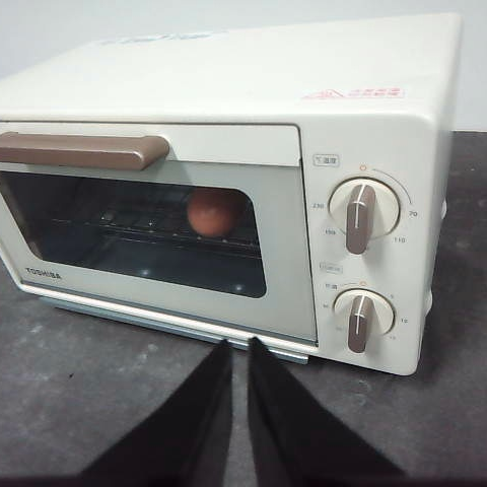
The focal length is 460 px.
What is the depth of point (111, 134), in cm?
28.4
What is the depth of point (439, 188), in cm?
25.1
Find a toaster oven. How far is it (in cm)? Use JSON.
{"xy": [236, 187], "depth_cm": 27.1}
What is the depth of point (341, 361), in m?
0.32
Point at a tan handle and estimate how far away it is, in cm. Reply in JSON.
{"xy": [77, 151], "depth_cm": 26.6}
